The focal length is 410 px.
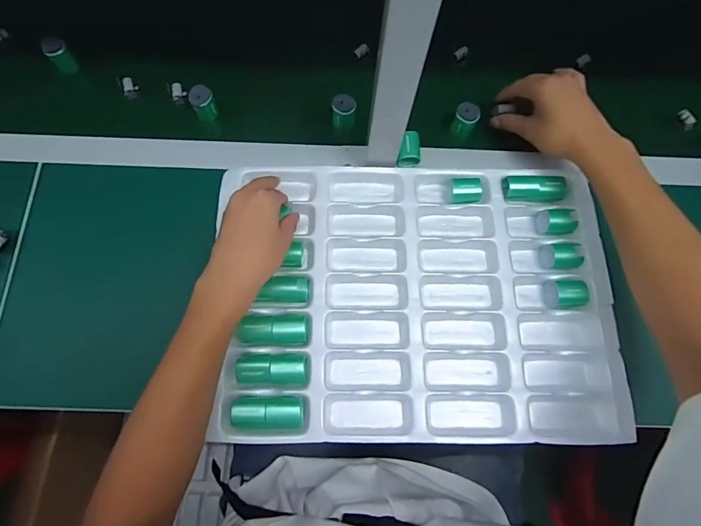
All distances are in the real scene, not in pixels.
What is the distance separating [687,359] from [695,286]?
6.4cm

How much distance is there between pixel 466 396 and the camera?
0.443 meters

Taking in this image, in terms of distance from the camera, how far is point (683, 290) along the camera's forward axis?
37.6cm

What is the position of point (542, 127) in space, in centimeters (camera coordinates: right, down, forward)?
(22.2, -15.7, 48.7)

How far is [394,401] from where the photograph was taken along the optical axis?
46.6 centimetres

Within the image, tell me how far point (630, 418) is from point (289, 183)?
17.90 inches

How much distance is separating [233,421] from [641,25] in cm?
102.9

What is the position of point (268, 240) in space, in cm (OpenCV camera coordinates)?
(-8.0, -2.2, 40.0)

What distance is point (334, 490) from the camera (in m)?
0.493

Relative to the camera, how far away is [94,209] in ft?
2.085

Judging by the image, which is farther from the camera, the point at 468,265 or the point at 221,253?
the point at 468,265

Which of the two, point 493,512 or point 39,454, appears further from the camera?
point 39,454

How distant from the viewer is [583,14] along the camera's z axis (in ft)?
2.865

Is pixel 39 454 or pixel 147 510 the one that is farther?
pixel 39 454

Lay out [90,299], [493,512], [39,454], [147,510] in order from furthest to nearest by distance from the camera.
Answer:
[39,454], [90,299], [493,512], [147,510]

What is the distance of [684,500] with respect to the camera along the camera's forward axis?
0.960 feet

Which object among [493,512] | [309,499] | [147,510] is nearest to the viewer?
[147,510]

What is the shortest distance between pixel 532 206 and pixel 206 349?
1.340ft

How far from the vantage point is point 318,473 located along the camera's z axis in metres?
0.563

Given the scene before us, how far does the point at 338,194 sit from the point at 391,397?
24.7cm

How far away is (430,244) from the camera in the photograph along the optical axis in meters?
0.495

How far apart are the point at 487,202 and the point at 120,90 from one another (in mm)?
503

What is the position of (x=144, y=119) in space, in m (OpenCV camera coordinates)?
(-0.278, -0.193, 0.551)
